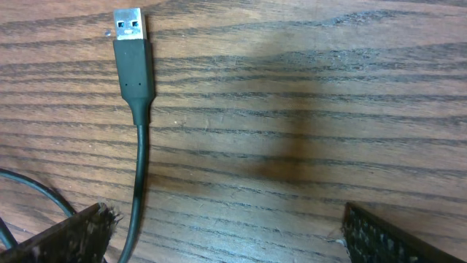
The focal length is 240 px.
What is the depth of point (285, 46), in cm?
9.4
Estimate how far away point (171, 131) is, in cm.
10.9
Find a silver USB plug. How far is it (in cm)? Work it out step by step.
Position in the image: (128, 17)
Opposite edges: (115, 25), (145, 23)
Size in the image = √((145 − 115)² + (25 − 23)²) = 30 px
Real size ≈ 1.3 cm
Distance = focal length × real size / size in the image = 240 × 1.3 / 30 = 10.4 cm
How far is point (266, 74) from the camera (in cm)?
9.7
